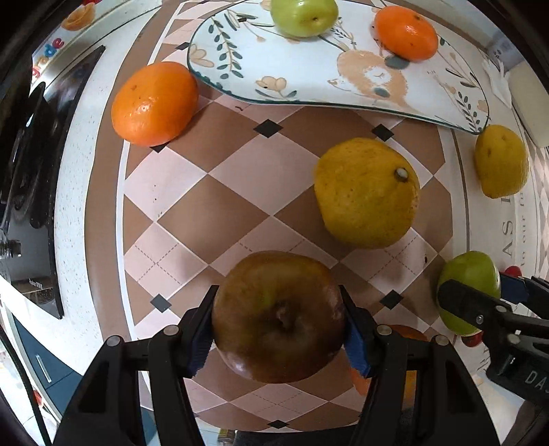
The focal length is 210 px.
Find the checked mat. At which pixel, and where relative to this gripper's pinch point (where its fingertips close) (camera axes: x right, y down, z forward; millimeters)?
(213, 205), offset (-40, -52, -1)

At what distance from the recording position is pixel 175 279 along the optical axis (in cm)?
13.1

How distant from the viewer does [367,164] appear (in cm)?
7.6

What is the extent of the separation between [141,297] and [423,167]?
9.27 inches

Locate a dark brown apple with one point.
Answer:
(278, 315)

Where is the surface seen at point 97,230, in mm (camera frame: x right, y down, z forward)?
(-155, -2, 133)

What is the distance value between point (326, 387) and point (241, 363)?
0.100m

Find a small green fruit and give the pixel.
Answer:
(302, 15)

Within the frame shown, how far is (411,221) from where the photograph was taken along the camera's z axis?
0.080 meters

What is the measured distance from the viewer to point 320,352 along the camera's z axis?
0.076m

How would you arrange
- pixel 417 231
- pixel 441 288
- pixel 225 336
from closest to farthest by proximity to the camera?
pixel 225 336, pixel 441 288, pixel 417 231

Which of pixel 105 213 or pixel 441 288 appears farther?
pixel 105 213

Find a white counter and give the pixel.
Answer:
[71, 191]

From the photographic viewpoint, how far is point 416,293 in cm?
12.5

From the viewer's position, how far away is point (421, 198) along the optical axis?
0.410 feet

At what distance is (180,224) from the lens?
131mm

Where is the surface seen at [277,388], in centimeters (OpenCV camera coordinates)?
(0.1, 11.8, 12.9)

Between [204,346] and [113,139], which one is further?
[113,139]

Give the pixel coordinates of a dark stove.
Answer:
(31, 178)

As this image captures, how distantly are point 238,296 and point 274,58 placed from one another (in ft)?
0.542

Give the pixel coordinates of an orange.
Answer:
(406, 33)

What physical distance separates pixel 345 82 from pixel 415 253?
0.133 m

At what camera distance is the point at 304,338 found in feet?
0.244
